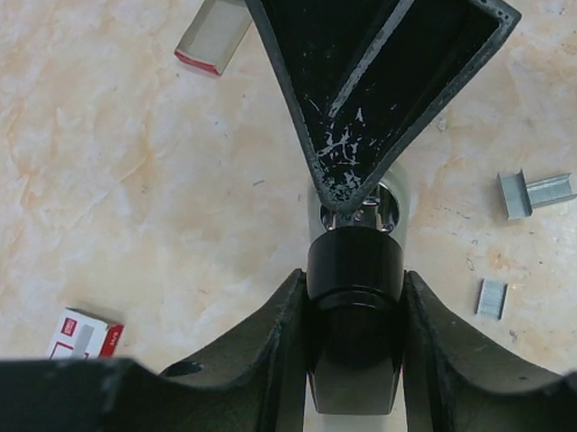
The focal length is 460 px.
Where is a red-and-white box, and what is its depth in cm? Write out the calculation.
Pixel: (84, 337)
Endpoints: (55, 331), (114, 351)
Apparent size = sqrt((114 - 55)^2 + (351 - 331)^2) = 62 px
Real size: about 4.0 cm
Distance = focal length * real size / apparent size = 460 * 4.0 / 62 = 29.7 cm
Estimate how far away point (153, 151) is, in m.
0.311
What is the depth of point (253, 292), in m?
0.270
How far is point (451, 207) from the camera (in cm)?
25.8
